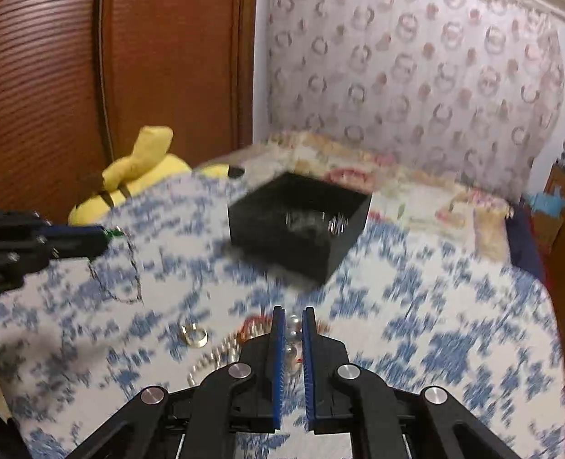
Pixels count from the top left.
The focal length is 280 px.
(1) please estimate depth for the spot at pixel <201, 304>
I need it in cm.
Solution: about 27 centimeters
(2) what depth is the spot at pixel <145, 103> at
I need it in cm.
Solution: about 88 centimeters
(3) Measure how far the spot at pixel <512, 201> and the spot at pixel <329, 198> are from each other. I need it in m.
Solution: about 2.07 meters
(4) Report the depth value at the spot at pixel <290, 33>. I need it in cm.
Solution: about 185 centimeters
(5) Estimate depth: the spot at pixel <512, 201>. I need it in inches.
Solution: about 62 inches
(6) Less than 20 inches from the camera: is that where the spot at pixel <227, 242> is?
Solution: yep
